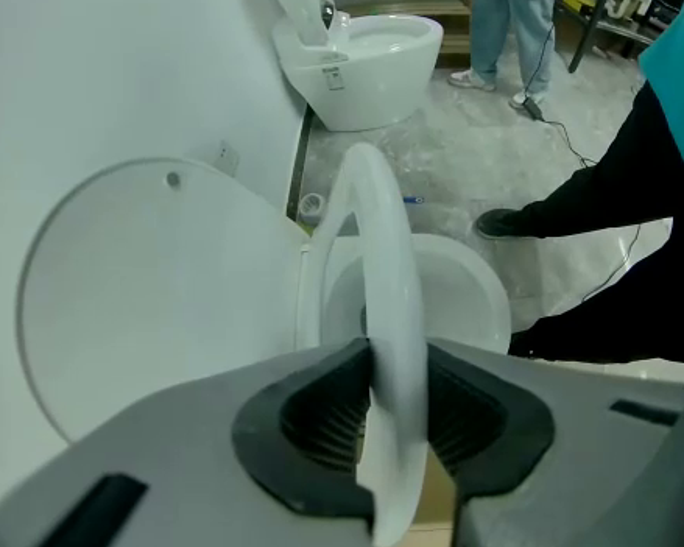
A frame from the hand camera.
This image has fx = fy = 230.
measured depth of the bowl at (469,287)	16.8 inches
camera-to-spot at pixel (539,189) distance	28.0 inches
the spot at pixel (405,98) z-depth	31.4 inches
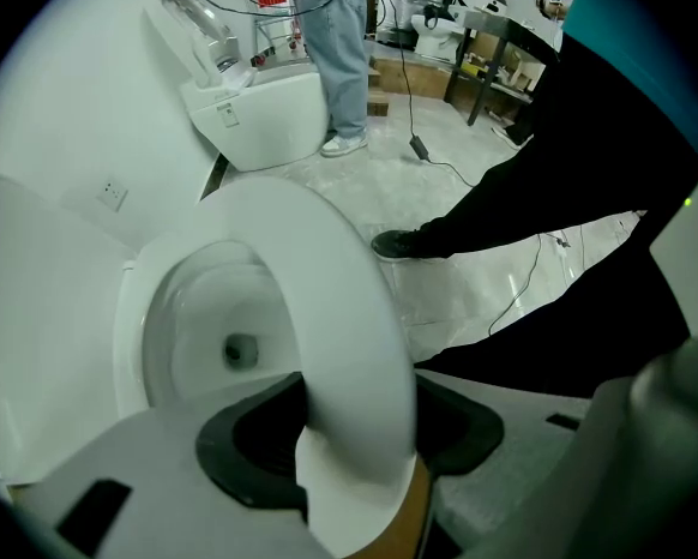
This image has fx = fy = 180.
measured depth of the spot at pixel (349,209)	28.0 inches
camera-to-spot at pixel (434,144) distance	33.8 inches
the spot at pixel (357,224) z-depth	27.0 inches
